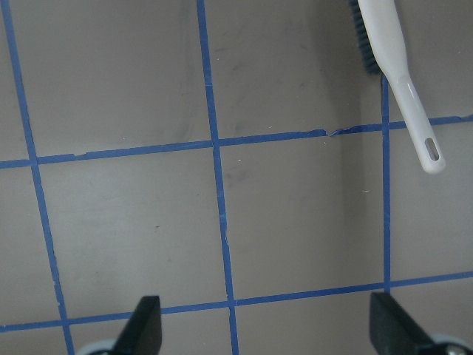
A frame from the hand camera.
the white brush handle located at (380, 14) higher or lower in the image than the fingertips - Higher
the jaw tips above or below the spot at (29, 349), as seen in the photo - Above
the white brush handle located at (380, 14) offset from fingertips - Right 15.4 centimeters, up 22.7 centimeters, forward 26.0 centimeters
